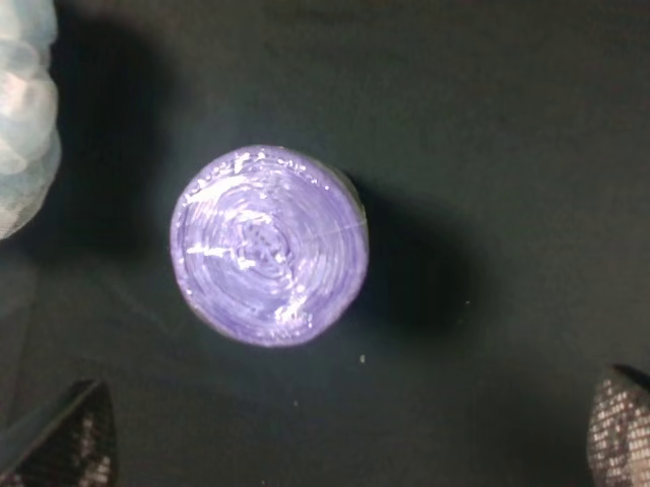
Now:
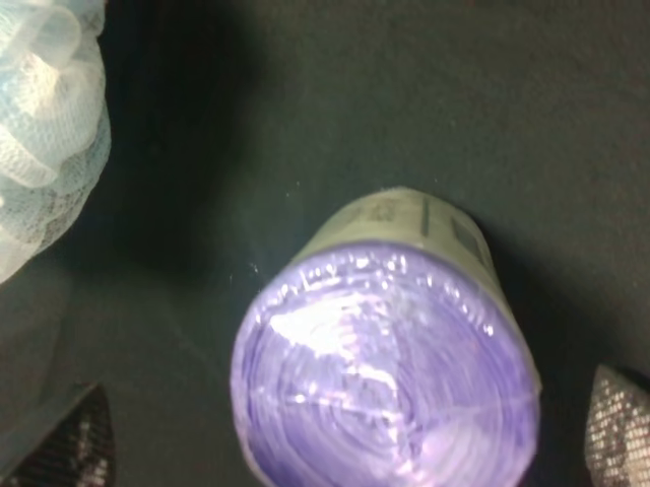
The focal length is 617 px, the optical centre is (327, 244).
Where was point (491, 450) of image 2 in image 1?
[339, 263]
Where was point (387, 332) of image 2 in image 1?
[265, 197]
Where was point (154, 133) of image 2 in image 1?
[94, 143]
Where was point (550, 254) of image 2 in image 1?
[404, 194]
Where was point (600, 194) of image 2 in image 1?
[431, 146]
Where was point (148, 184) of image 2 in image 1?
[93, 184]
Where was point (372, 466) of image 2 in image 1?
[269, 288]
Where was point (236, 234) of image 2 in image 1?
[168, 214]
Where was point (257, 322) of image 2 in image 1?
[183, 206]
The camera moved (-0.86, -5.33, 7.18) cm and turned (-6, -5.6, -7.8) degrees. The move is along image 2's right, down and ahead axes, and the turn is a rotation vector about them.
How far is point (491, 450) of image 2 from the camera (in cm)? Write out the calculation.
Match in image 1: (339, 263)
Lens distortion: small
Without the rotation = (339, 263) rotated by (6, 5.6, 7.8) degrees = (401, 204)
Parallax in y = 204 - 450 = -246 px
Pixels from centre = 204 - 244 = -40 px
Depth = (focal length * move down - pixels from centre * move ahead) / parallax = (617 * (-5.33) - (-40) * 7.18) / (-246) = (-3288.61 - (-287.2)) / (-246) = -3001.41 / (-246) = 12.2 cm
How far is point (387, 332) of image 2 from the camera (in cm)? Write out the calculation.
Match in image 1: (265, 197)
Lens distortion: small
Without the rotation = (265, 197) rotated by (6, 5.6, 7.8) degrees = (336, 128)
Parallax in y = 128 - 332 = -204 px
Pixels from centre = 128 - 244 = -116 px
Depth = (focal length * move down - pixels from centre * move ahead) / parallax = (617 * (-5.33) - (-116) * 7.18) / (-204) = (-3288.61 - (-832.88)) / (-204) = -2455.73 / (-204) = 12.0 cm
